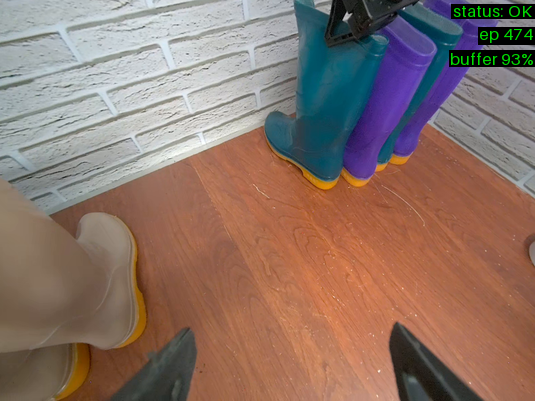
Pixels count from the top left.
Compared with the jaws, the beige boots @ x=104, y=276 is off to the left.
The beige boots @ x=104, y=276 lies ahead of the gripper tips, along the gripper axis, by 0.177 meters.
